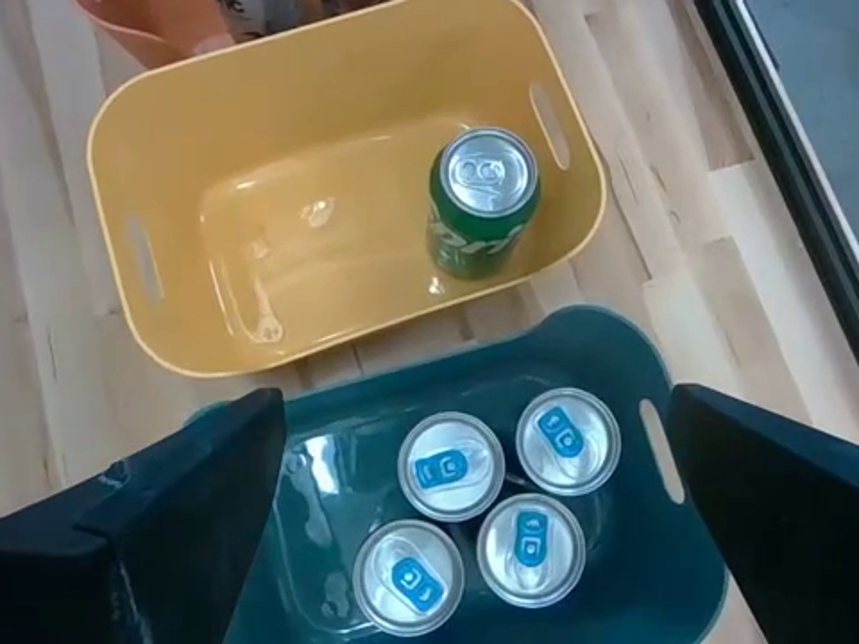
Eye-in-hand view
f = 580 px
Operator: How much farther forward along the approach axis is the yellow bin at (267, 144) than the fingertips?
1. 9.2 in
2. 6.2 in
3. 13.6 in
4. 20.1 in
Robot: 3
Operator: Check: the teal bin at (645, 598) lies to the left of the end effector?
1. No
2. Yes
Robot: 1
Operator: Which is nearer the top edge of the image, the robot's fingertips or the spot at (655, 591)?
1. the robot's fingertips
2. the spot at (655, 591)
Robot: 1
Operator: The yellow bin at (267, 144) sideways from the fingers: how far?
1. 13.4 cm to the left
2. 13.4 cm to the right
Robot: 1
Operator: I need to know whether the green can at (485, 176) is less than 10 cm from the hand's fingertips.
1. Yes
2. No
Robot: 2
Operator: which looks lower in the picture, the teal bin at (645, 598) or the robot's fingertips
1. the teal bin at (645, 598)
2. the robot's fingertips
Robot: 1
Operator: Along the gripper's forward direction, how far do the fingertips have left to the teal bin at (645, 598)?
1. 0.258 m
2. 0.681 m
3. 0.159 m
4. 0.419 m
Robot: 3
